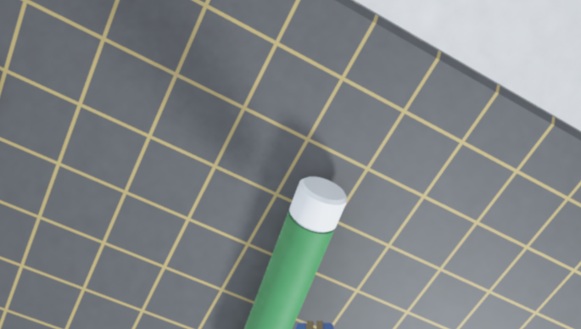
Given 28cm, is the marker at (291, 269) nearer the camera than that? True or false?
true
Given 30cm, is pixel (317, 4) nearer the camera than that? True or false?
true
Given 10cm, is pixel (528, 150) nearer the camera than that? True or false?
false
Given 8.1cm, is pixel (540, 170) nearer the camera than that? True or false?
false
Given 200cm, is pixel (579, 89) nearer the camera than that? True or false?
true
Given 20cm, is pixel (311, 157) nearer the camera than that? True or false?
true
Could you estimate how far pixel (222, 101) is from the camera?
13.4cm
